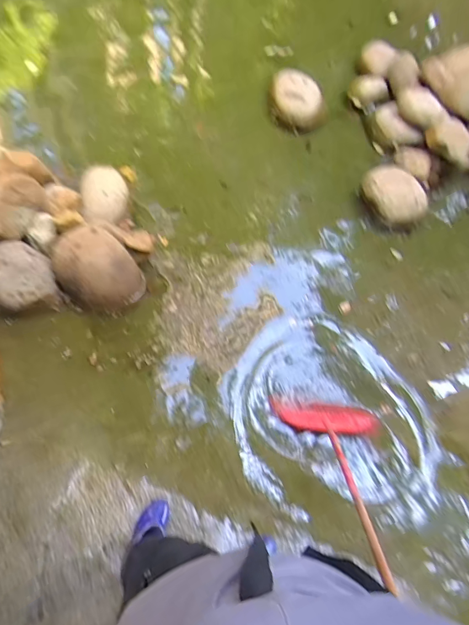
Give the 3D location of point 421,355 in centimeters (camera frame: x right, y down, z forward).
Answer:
(70.2, 16.2, 141.5)

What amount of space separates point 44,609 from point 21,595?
0.258ft

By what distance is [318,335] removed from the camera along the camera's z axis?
4.785 ft

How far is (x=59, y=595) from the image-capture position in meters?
1.042

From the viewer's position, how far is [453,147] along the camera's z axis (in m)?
1.591

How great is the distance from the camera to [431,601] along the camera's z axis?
1135 mm

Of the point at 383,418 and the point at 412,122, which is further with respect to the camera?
the point at 412,122

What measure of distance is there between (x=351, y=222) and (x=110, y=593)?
1.697 meters

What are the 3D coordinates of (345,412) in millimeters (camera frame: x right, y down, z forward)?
(396, 358, 1349)

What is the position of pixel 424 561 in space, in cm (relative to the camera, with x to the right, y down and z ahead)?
(60.9, 80.2, 121.3)

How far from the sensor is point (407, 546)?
122.1 centimetres

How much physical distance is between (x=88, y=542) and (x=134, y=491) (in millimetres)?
182

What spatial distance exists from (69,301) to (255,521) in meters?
1.048

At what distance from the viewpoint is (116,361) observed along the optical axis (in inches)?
55.78

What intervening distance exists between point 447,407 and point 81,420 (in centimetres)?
136.4

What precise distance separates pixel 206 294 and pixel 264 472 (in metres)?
0.702

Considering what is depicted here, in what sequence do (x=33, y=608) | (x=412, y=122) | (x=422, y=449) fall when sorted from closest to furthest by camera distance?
1. (x=33, y=608)
2. (x=422, y=449)
3. (x=412, y=122)

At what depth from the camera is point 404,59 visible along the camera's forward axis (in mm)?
1805

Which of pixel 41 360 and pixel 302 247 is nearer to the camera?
pixel 41 360

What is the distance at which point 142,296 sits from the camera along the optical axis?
1566 millimetres

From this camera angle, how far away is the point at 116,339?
1441 mm

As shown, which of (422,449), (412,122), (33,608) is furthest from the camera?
(412,122)

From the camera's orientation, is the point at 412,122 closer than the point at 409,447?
No
